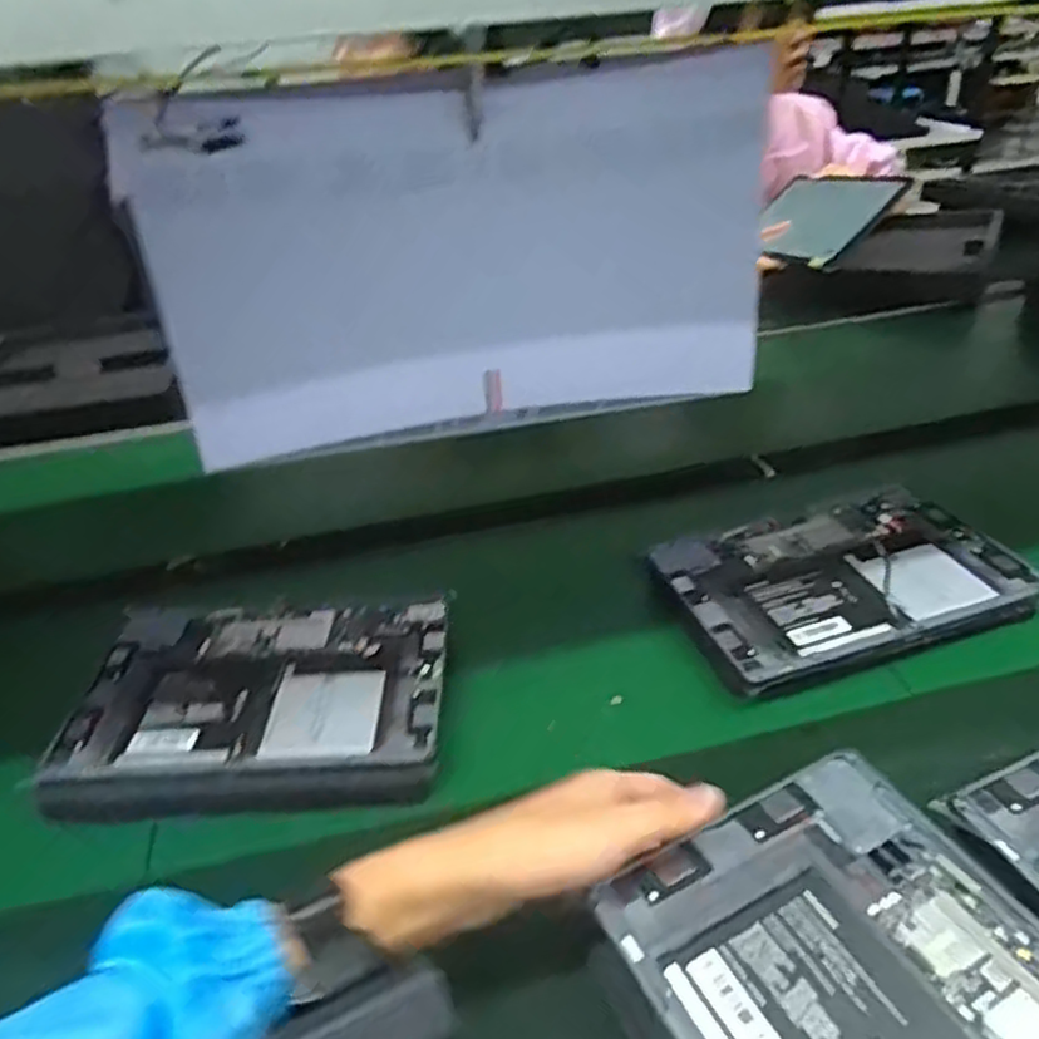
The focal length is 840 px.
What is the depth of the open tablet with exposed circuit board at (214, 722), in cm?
58.5
